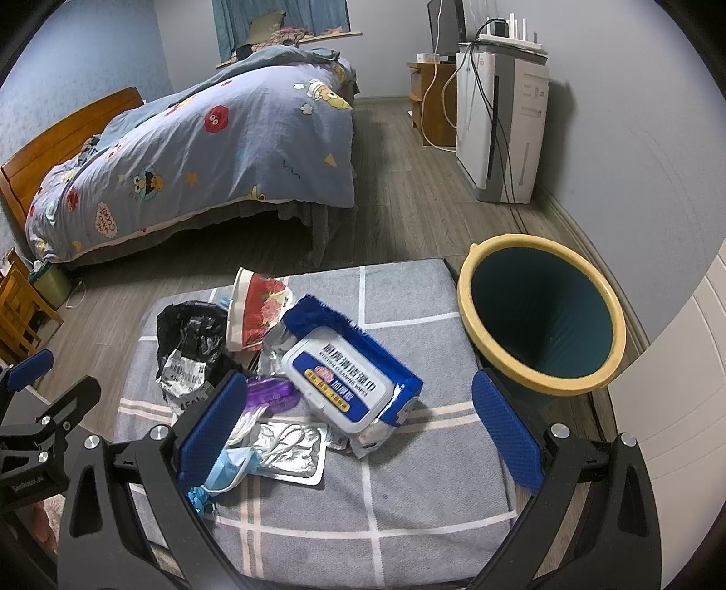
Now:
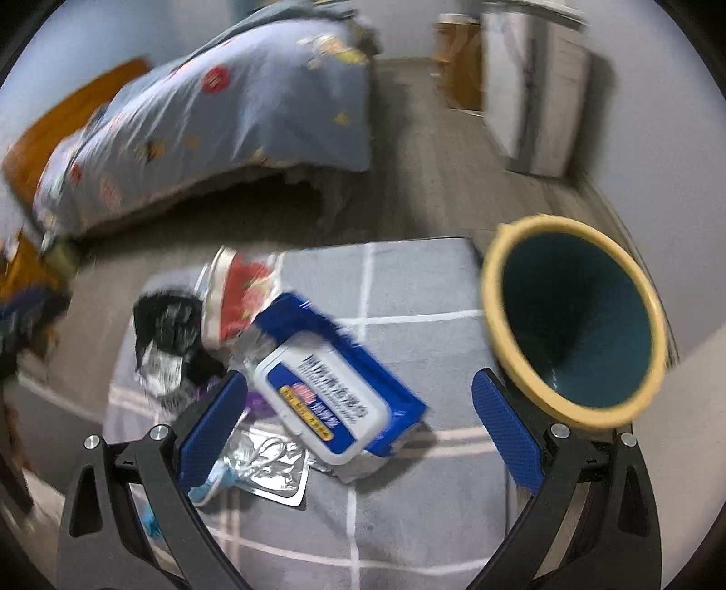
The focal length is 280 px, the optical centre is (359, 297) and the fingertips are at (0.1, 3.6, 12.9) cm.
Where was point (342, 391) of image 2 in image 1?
[355, 371]
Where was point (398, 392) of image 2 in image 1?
[399, 371]
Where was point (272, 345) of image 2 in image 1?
[293, 340]
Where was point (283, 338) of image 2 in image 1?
[304, 333]
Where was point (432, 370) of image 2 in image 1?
[423, 359]
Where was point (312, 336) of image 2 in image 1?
[328, 330]
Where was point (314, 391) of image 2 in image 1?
[333, 372]
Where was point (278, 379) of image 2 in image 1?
[302, 364]
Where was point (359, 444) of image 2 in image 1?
[371, 413]
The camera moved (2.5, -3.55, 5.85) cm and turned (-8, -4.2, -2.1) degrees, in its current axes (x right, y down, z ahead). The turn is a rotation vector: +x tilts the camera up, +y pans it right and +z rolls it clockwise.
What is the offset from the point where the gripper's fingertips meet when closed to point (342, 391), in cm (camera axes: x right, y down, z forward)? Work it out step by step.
In image 1: (355, 371)
Lens distortion: small
With the camera's turn undone = (355, 371) rotated by (8, 4.2, 2.1) degrees = (373, 331)
Disparity in y = 331 - 391 = -60 px
Pixels from centre = 331 - 297 = 34 px
Depth = (focal length · move down - pixels from centre · move ahead) / disparity = (280 · (-3.55) - 34 · 5.85) / (-60) = (-994 - 198.9) / (-60) = -1192.9 / (-60) = 19.9 cm
Right of the camera ≈ -1.3 cm
Down from the camera ≈ 7.0 cm
Offset = (right, down, depth) - fingertips = (-1.3, 7.0, 19.9) - (0.1, 3.6, 12.9) = (-1.4, 3.4, 7.0) cm
Would the fingertips close on that exact spot? no
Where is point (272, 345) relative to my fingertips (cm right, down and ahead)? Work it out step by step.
In image 1: (293, 340)
Lens distortion: small
With the camera's turn undone = (293, 340) rotated by (8, 4.2, 2.1) degrees = (314, 298)
Disparity in y = 298 - 345 = -47 px
Pixels from centre = 298 - 297 = 1 px
Depth = (focal length · move down - pixels from centre · move ahead) / disparity = (280 · (-3.55) - 1 · 5.85) / (-47) = (-994 - 5.85) / (-47) = -999.85 / (-47) = 21.3 cm
Right of the camera ≈ -7.0 cm
Down from the camera ≈ 3.9 cm
Offset = (right, down, depth) - fingertips = (-7.0, 3.9, 21.3) - (0.1, 3.6, 12.9) = (-7.1, 0.3, 8.4) cm
Would the fingertips close on that exact spot? no
